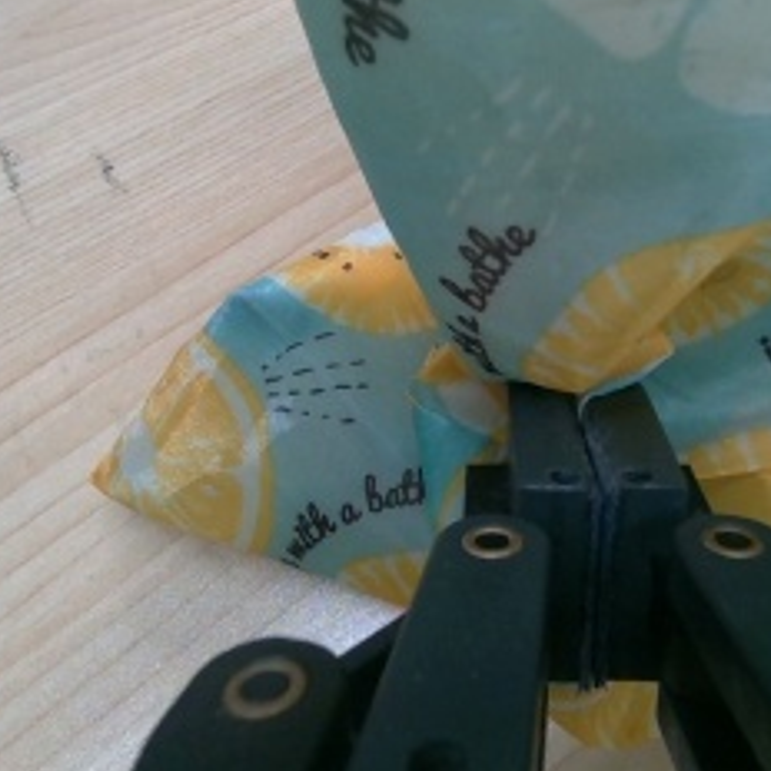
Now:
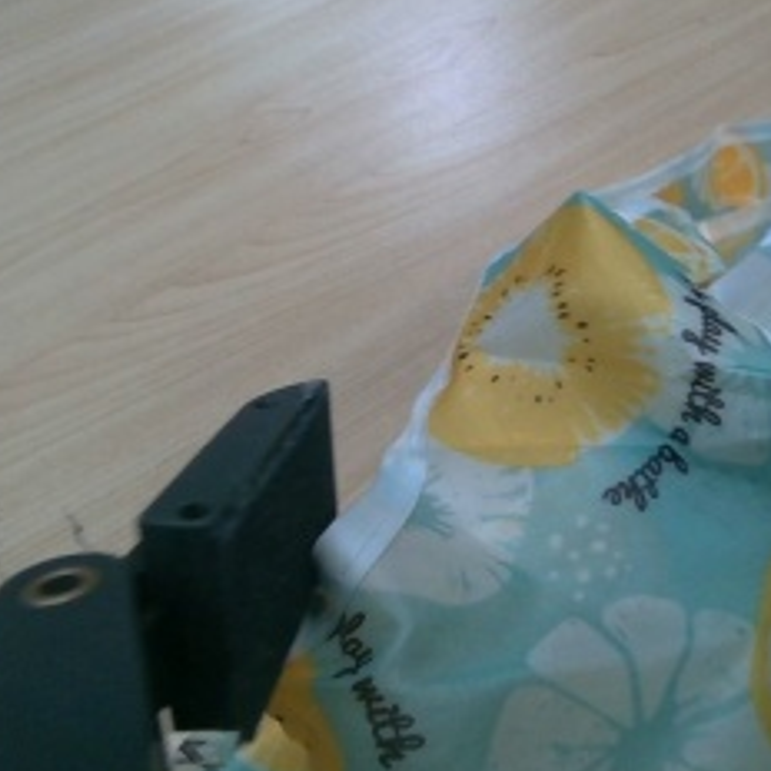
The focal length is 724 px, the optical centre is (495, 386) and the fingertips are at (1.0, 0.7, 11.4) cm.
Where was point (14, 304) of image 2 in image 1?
out of view
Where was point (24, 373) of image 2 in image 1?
[52, 24]
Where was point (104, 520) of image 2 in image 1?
[137, 159]
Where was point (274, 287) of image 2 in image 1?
out of view
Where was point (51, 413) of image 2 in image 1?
[81, 60]
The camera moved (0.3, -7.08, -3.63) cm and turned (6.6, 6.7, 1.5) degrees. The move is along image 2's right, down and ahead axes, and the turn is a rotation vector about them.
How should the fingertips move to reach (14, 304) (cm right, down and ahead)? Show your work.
Match in image 1: out of view, so can't triangulate
Depth: about 24.5 cm
Right of the camera: about -16.5 cm
Down from the camera: about -2.8 cm
Offset = (right, down, depth) - fingertips = (-16.5, -2.8, 24.5) - (1.0, 0.7, 11.4) = (-17.5, -3.5, 13.1) cm
Is that point where the fingertips would close? no
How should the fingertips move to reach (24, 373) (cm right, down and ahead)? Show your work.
Match in image 1: (52, 24)
Lens distortion: small
Without the rotation = (52, 24) rotated by (-6.6, -6.7, -1.5) degrees = (-56, 111)
Parallax in y = 111 - 373 = -262 px
Pixels from centre = 111 - 386 = -275 px
Depth = (focal length * move down - pixels from centre * move ahead) / parallax = (724 * (-7.08) - (-275) * (-3.63)) / (-262) = (-5125.92 - 998.25) / (-262) = -6124.17 / (-262) = 23.4 cm
Right of the camera: about -15.4 cm
Down from the camera: about -0.4 cm
Offset = (right, down, depth) - fingertips = (-15.4, -0.4, 23.4) - (1.0, 0.7, 11.4) = (-16.4, -1.1, 12.0) cm
Is that point where the fingertips would close? no
